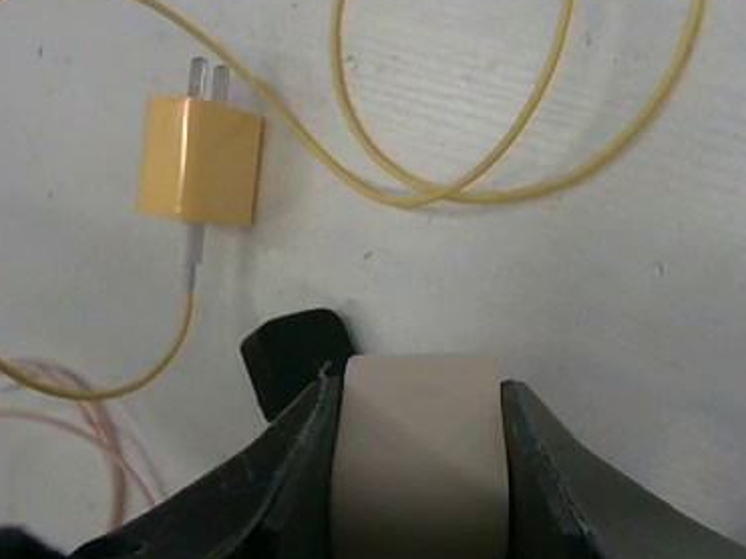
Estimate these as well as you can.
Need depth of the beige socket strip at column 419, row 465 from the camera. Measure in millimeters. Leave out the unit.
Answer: 118
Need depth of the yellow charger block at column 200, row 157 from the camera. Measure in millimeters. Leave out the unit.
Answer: 273
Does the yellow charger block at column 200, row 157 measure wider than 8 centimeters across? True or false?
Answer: False
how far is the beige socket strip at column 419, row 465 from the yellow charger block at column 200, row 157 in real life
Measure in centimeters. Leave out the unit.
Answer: 18.9
